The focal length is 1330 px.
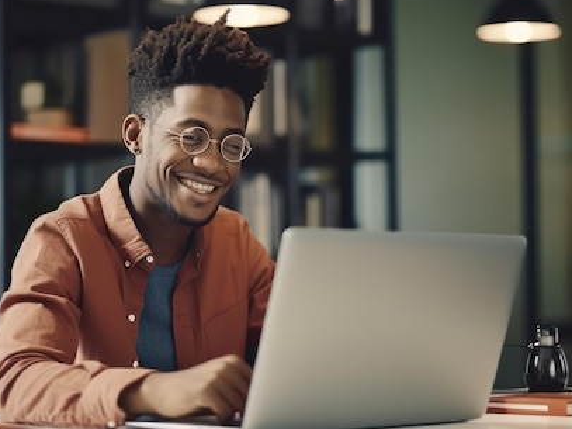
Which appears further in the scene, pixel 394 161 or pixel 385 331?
pixel 394 161

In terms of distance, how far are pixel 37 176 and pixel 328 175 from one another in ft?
3.65

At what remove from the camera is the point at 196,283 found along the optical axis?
2254 millimetres

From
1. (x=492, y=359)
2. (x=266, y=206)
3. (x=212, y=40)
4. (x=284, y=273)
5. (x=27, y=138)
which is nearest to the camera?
(x=284, y=273)

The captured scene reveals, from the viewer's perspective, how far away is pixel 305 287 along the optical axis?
1.46 meters

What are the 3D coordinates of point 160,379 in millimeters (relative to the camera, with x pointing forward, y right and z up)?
(1588, -150, -197)

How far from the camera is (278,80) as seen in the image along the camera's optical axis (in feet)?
16.1

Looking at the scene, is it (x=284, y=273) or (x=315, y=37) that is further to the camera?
(x=315, y=37)

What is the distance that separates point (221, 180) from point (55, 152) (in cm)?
210

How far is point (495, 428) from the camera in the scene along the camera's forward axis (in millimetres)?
1672

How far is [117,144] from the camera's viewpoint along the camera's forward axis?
14.3 ft

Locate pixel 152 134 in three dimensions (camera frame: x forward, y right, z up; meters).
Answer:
(2.20, -0.22, 0.13)

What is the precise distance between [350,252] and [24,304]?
639 millimetres

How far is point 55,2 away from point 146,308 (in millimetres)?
2235

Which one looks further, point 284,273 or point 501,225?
point 501,225

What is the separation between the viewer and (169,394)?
5.13 feet

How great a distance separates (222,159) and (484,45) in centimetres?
358

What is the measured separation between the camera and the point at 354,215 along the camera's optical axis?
5.20 metres

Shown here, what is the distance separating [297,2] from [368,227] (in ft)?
3.08

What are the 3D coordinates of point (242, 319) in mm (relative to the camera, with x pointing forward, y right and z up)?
(2334, -77, -186)

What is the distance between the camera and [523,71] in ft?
18.0

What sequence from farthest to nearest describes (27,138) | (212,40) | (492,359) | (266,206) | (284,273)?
1. (266,206)
2. (27,138)
3. (212,40)
4. (492,359)
5. (284,273)

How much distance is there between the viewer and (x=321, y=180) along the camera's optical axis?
507 cm
